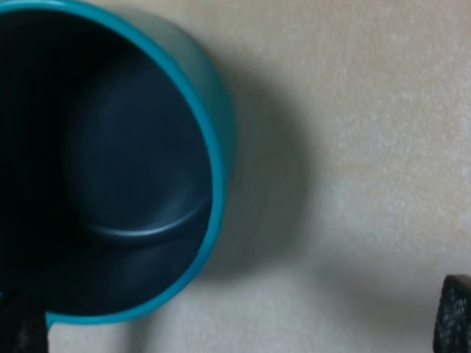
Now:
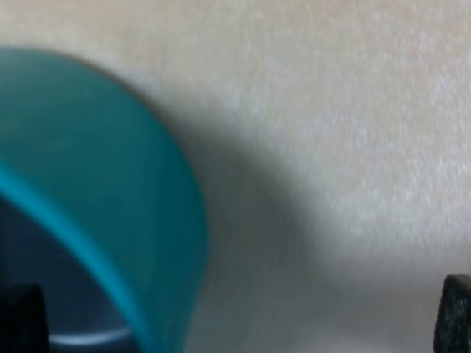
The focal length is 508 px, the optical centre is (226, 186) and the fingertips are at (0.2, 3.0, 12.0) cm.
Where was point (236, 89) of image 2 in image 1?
[261, 40]
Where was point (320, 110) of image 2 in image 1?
[317, 56]
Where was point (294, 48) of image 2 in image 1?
[302, 12]
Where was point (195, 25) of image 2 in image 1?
out of view
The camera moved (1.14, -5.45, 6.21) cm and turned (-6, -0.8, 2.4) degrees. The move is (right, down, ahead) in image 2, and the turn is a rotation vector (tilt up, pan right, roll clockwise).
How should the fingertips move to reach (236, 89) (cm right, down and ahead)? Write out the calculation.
Same point in image 1: (261, 40)
Lens distortion: small
With the camera's turn undone = (261, 40) rotated by (6, 0.8, -2.4) degrees = (262, -21)
Parallax in y = -21 − 89 = -110 px
Pixels from centre = -21 − 186 = -207 px
Depth = (focal length × move down − pixels from centre × move ahead) / parallax = (508 × (-5.45) − (-207) × 6.21) / (-110) = (-2768.6 − (-1285.47)) / (-110) = -1483.13 / (-110) = 13.5 cm
Right of the camera = (x − centre x) × depth / focal length = (236 − 226) × 13.5 / 508 = 0.3 cm
Down from the camera = (y − centre y) × depth / focal length = (89 − 186) × 13.5 / 508 = -2.6 cm
From the fingertips = (right, down, depth) − fingertips = (0.3, -2.6, 13.5) − (0.2, 3.0, 12.0) = (0.1, -5.6, 1.5) cm
Between the fingers? no
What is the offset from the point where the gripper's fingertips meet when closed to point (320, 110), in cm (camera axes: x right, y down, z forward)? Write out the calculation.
Same point in image 1: (317, 56)
Lens distortion: small
With the camera's turn undone = (317, 56) rotated by (6, 0.8, -2.4) degrees = (321, -7)
Parallax in y = -7 − 110 = -117 px
Pixels from centre = -7 − 186 = -193 px
Depth = (focal length × move down − pixels from centre × move ahead) / parallax = (508 × (-5.45) − (-193) × 6.21) / (-117) = (-2768.6 − (-1198.53)) / (-117) = -1570.07 / (-117) = 13.4 cm
Right of the camera = (x − centre x) × depth / focal length = (320 − 226) × 13.4 / 508 = 2.5 cm
Down from the camera = (y − centre y) × depth / focal length = (110 − 186) × 13.4 / 508 = -2.0 cm
From the fingertips = (right, down, depth) − fingertips = (2.5, -2.0, 13.4) − (0.2, 3.0, 12.0) = (2.3, -5.0, 1.4) cm
Between the fingers? no
